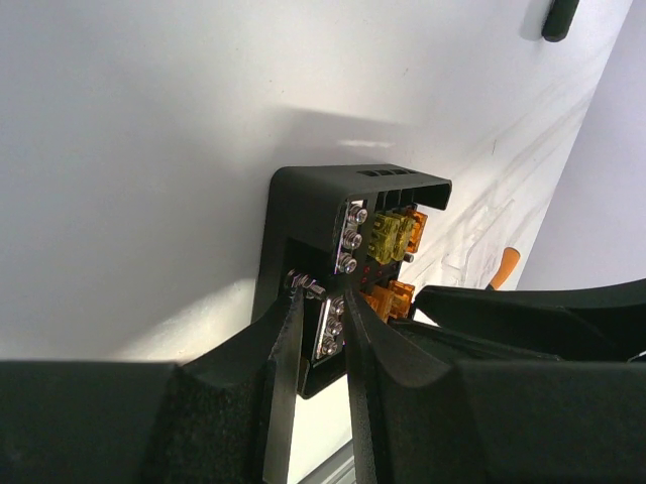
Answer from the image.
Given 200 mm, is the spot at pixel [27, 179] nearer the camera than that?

Yes.

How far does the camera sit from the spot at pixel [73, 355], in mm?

110 mm, roughly.

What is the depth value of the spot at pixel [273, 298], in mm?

128 mm from the camera.

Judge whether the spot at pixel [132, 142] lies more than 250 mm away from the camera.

No.

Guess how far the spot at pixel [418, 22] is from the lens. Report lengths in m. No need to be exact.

Around 0.17 m.

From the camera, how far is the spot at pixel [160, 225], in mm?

Its depth is about 116 mm.

